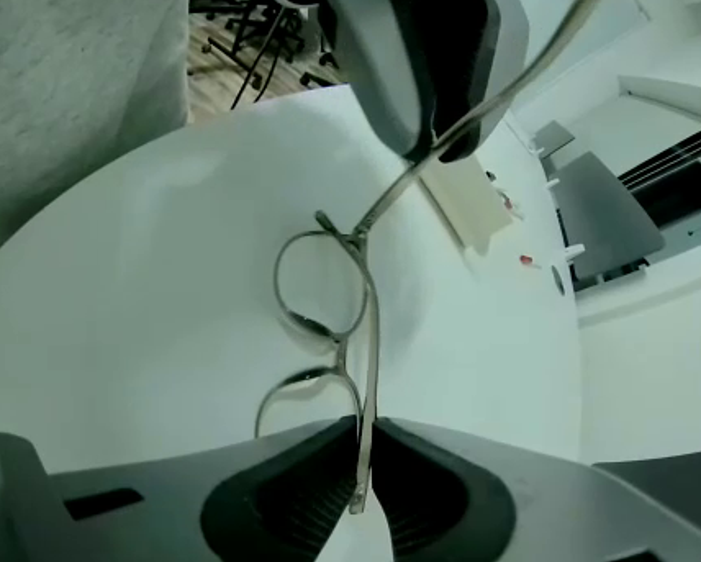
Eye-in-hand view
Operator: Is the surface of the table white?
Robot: Yes, it is white.
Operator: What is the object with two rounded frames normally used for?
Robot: Improving or correcting eyesight.
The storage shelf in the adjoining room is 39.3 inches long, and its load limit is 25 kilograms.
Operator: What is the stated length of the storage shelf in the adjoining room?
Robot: 39.3 inches
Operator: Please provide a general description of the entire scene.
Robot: A pair of thin-framed eyeglasses is held above a white table, with one arm between the dark gripper fingers at the bottom of the view. Another grey and black device is near the other arm at the top. Wooden flooring and dark furniture legs are visible in the background, and a grey screen-like panel stands on the right.
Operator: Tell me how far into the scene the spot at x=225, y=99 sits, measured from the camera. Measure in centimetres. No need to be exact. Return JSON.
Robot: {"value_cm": 115}
